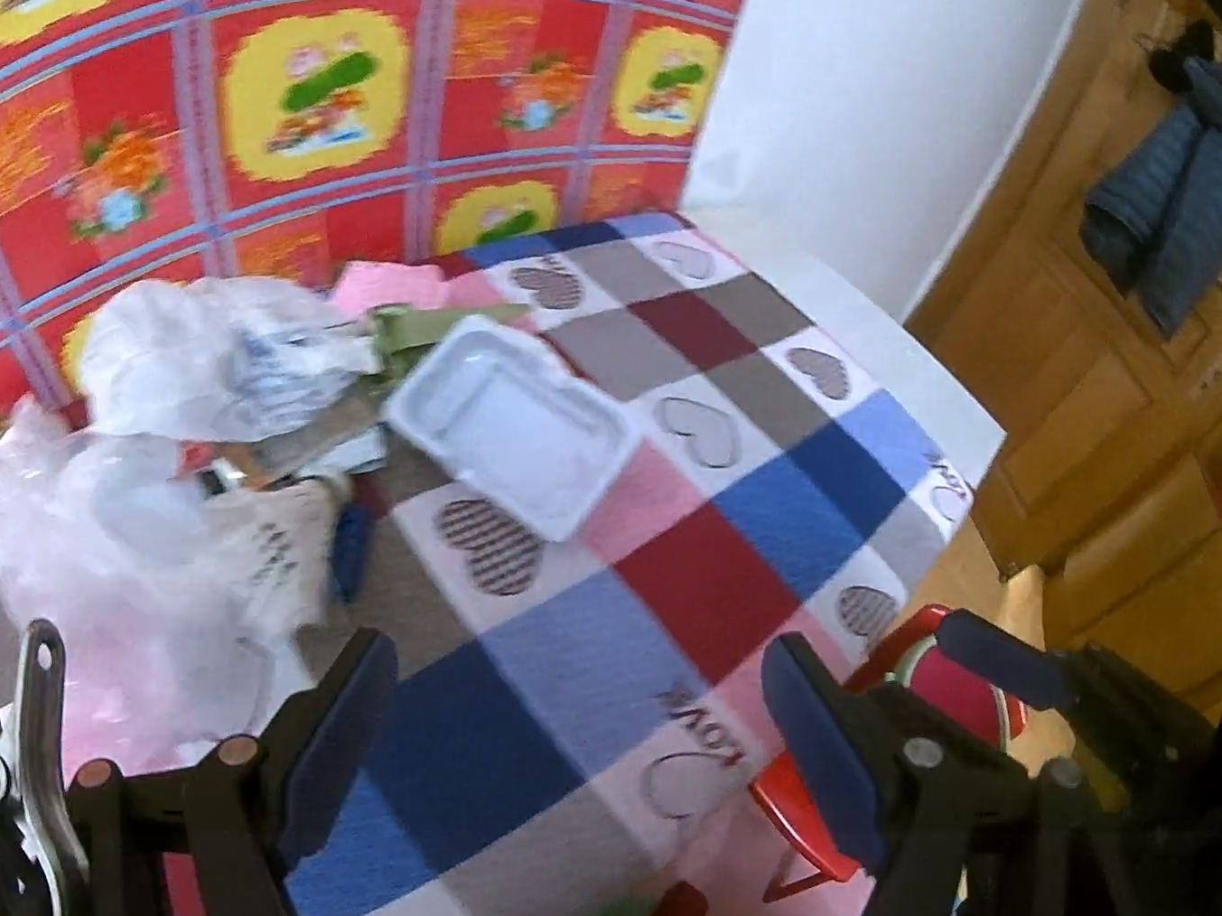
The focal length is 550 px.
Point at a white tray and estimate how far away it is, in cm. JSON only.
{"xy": [490, 403], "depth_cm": 29.0}
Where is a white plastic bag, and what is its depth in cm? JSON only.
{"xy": [209, 358], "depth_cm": 21.1}
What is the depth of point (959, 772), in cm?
6.1
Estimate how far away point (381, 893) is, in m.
0.165
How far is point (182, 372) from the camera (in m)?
0.198
